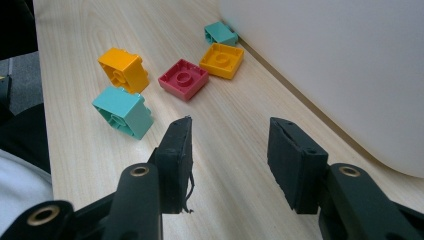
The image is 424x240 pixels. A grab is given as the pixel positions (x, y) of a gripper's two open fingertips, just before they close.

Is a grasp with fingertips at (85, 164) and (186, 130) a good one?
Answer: No

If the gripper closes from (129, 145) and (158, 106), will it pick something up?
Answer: Yes

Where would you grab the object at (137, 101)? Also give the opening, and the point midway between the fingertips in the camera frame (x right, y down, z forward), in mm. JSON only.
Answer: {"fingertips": [[110, 140], [147, 98]], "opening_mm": 46, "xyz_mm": [-65, -1, 174]}

